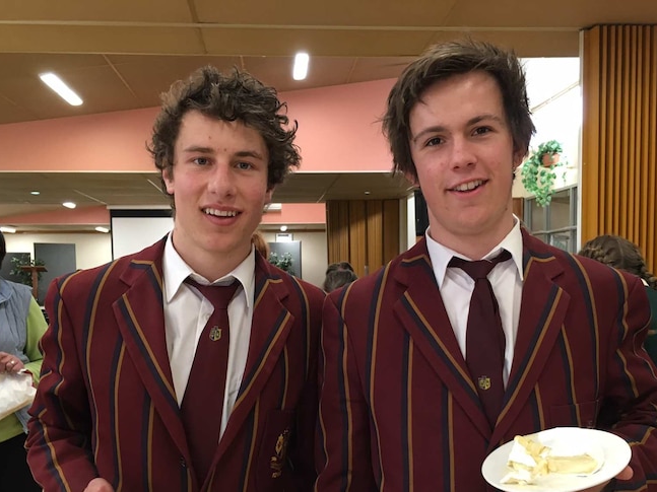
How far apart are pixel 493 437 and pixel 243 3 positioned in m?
2.73

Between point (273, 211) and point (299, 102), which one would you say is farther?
point (273, 211)

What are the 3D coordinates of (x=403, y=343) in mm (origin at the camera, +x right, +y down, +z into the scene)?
(163, 212, 1175)

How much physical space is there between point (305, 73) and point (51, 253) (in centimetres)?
1067

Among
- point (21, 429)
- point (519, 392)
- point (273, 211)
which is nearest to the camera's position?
point (519, 392)

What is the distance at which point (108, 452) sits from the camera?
4.03 ft

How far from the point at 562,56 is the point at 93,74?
4212mm

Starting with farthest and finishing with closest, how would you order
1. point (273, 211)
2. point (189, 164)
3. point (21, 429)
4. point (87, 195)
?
point (273, 211) → point (87, 195) → point (21, 429) → point (189, 164)

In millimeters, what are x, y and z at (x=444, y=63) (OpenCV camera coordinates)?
(264, -416, 1230)

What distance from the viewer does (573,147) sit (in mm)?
5972

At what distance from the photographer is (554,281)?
1179 mm

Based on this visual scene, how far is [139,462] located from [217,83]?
0.92m

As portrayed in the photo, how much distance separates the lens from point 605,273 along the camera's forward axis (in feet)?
3.96

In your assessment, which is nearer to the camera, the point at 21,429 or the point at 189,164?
the point at 189,164

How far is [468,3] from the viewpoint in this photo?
9.84 ft

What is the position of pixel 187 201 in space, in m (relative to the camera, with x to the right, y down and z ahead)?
(-0.34, -0.11, 1.31)

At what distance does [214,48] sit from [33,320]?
203 cm

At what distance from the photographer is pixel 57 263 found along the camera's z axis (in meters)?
13.6

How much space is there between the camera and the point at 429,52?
1279 millimetres

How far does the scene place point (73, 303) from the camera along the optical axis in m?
1.27

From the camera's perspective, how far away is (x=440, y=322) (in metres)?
1.16

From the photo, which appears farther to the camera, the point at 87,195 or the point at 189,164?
the point at 87,195

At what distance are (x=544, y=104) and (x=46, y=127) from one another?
19.8 feet
